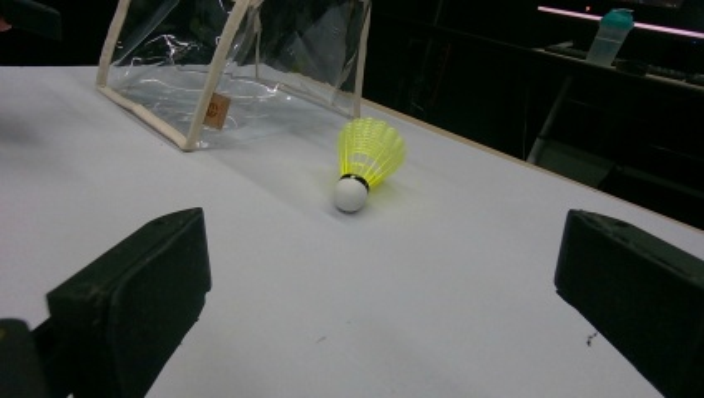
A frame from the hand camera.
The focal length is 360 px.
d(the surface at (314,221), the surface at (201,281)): 190 mm
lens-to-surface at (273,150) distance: 372 mm
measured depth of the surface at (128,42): 422 mm
